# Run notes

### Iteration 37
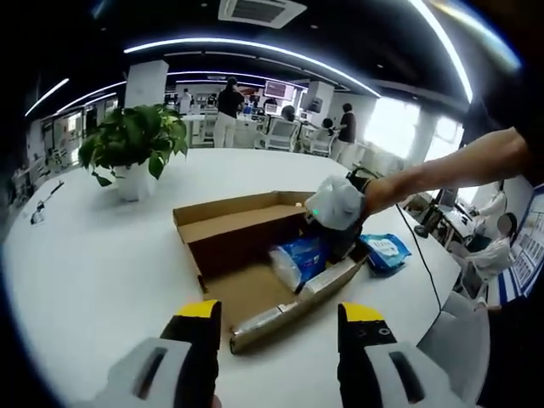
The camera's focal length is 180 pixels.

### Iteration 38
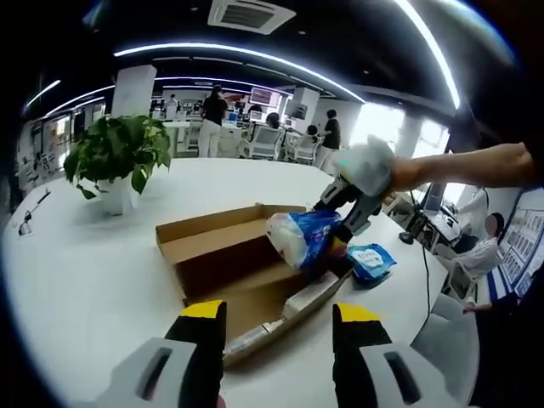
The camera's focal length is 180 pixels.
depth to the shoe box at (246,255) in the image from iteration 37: 331 mm
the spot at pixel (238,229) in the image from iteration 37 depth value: 284 mm
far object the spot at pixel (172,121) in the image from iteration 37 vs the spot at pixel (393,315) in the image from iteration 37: the spot at pixel (172,121) in the image from iteration 37
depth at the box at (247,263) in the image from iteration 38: 342 mm
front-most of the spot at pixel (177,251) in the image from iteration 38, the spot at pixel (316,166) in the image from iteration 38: the spot at pixel (177,251) in the image from iteration 38
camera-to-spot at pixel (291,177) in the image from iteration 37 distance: 762 mm
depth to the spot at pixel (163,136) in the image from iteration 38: 410 mm
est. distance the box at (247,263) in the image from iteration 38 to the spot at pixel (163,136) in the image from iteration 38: 450 mm
